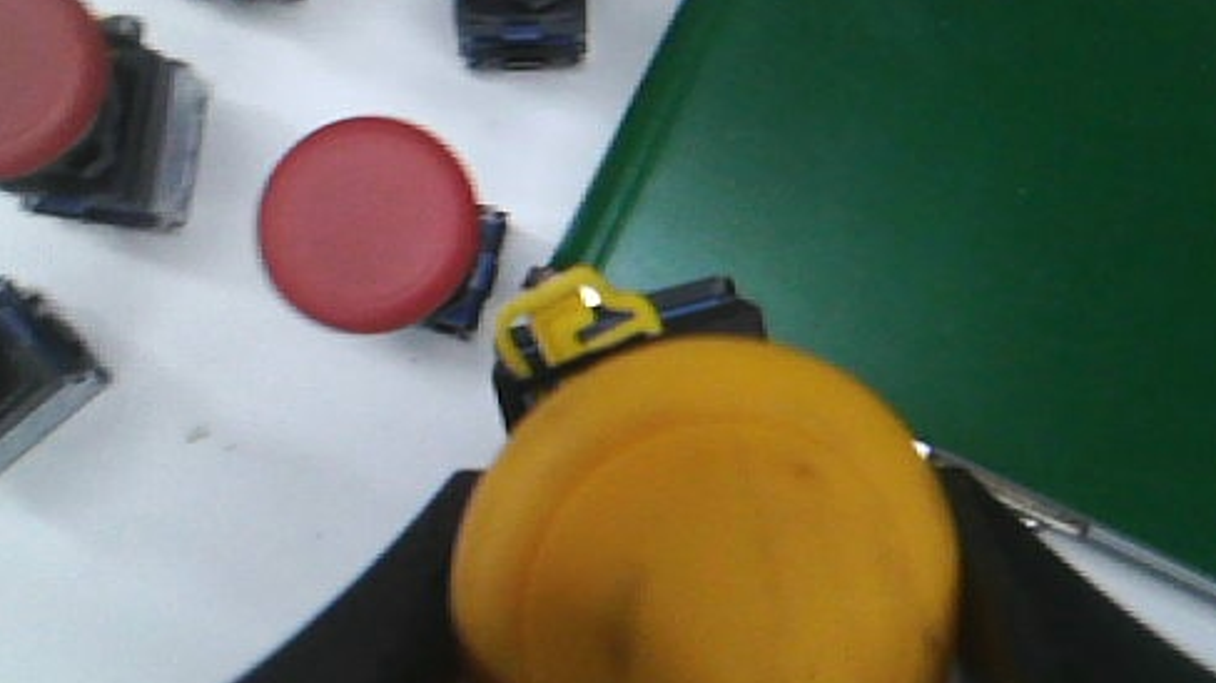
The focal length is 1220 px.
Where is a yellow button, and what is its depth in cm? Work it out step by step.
Pixel: (701, 587)
Edge pixels: (460, 528), (954, 624)
Size in pixels = sqrt((954 - 460)^2 + (624 - 528)^2) = 503 px
Physical size ≈ 4.0 cm
Distance from the camera = focal length * physical size / size in pixels = 1220 * 4.0 / 503 = 9.7 cm
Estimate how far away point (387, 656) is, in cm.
8.3
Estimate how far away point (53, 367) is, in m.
0.253
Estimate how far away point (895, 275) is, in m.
0.227
